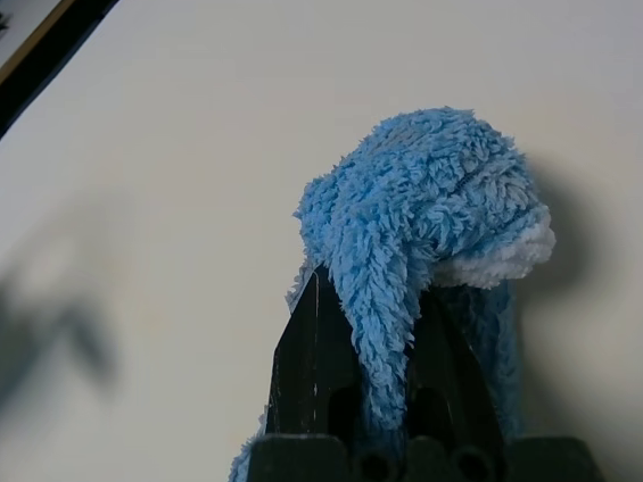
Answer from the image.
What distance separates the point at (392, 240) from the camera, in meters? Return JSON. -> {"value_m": 0.094}
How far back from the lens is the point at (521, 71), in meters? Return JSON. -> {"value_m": 0.172}
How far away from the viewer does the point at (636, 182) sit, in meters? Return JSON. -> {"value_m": 0.129}
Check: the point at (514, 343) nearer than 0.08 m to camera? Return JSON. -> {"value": false}
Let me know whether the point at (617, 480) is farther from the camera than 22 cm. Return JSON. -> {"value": false}
